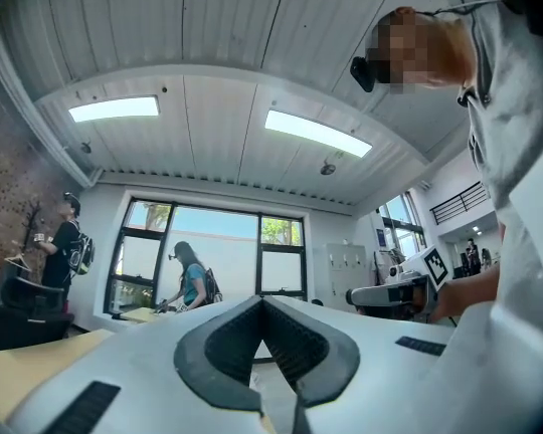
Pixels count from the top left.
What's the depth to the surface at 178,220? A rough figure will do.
2.5 m
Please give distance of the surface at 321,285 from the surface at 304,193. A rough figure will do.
1.7 m
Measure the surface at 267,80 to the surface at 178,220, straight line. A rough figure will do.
2.5 m
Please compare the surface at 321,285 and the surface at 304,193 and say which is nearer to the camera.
the surface at 321,285
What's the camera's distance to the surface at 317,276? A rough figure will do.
2.5 m
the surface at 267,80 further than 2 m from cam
nope
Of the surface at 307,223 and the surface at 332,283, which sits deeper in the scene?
the surface at 307,223
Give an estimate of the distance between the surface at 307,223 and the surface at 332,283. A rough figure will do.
1.3 m
